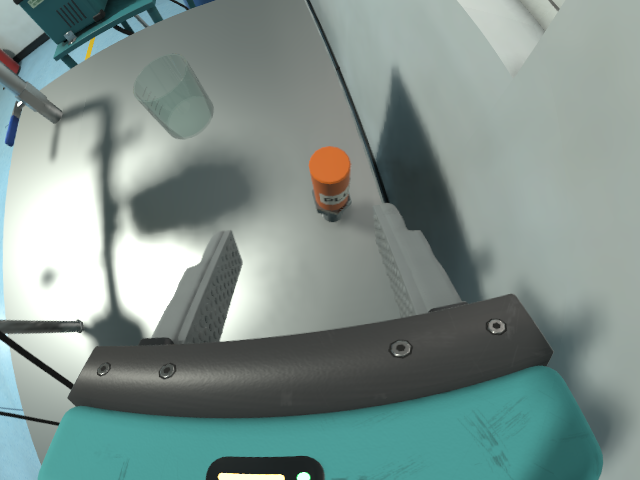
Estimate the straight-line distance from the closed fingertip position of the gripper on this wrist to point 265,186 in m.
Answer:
0.19

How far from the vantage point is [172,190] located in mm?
332

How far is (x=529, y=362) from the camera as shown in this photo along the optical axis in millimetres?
47

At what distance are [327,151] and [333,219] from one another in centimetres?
10.5

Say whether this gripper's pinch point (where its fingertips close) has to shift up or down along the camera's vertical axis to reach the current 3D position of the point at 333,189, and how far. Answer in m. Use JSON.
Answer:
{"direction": "up", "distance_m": 0.032}

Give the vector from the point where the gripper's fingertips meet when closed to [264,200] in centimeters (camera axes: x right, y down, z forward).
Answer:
(-5.0, -3.9, 17.0)

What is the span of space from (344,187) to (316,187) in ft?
0.06

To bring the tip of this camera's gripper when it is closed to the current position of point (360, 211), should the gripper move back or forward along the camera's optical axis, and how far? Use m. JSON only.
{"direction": "forward", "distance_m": 0.162}

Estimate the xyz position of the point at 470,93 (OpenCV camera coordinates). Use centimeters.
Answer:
(22.5, -21.9, 40.2)

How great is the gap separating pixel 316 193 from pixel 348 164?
4.2 cm

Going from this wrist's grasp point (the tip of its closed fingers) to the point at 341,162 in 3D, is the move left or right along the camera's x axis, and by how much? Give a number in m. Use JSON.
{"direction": "right", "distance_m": 0.022}

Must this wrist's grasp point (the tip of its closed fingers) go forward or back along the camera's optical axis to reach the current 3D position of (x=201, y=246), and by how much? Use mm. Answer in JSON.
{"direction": "forward", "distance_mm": 164}

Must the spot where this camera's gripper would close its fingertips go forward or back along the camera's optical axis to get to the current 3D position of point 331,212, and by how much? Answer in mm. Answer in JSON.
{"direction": "forward", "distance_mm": 110}

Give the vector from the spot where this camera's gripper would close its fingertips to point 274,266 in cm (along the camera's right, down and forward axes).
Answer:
(-3.7, 2.8, 15.6)

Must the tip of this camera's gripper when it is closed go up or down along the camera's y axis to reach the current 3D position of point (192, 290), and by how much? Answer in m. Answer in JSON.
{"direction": "down", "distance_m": 0.021}

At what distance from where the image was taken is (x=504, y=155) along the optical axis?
0.37 m

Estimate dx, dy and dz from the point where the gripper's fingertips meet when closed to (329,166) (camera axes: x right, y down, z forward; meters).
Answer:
(0.014, -0.046, 0.051)

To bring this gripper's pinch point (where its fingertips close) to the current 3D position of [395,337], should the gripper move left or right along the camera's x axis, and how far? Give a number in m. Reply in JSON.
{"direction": "right", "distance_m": 0.023}

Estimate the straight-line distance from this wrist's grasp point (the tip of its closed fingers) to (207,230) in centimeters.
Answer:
20.1

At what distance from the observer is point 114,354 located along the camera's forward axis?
67mm
